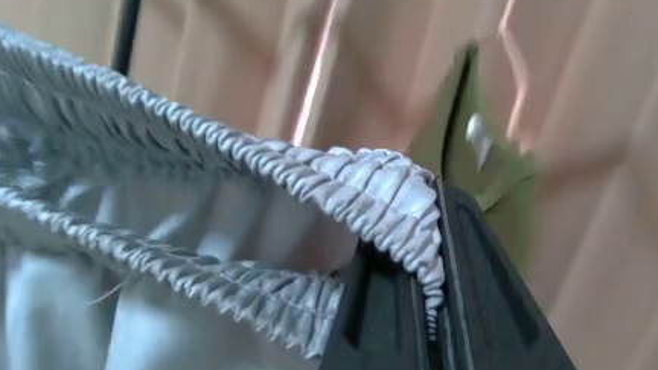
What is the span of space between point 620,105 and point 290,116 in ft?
1.244

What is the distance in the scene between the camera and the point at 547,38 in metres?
0.481

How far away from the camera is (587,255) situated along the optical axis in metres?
0.498

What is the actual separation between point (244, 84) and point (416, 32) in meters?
0.223

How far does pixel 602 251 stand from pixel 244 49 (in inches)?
18.54

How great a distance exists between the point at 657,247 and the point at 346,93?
37.6cm

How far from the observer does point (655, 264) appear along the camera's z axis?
468 millimetres

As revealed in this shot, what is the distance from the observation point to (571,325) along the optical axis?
51.8 centimetres

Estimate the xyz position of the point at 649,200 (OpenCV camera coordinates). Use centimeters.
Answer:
(32.1, 1.4, 46.1)

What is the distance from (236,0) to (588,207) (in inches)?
18.05

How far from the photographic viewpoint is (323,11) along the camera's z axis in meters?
0.598

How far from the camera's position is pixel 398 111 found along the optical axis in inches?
22.41

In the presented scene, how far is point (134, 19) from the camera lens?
71.1 cm

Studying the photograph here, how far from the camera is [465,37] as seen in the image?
1.695ft

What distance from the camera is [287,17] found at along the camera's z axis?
2.079 ft

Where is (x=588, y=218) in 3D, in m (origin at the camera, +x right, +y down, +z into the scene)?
(0.273, 0.035, 0.491)

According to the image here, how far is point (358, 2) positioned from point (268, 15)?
0.119 m

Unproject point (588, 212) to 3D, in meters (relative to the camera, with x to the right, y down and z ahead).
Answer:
(0.272, 0.028, 0.490)
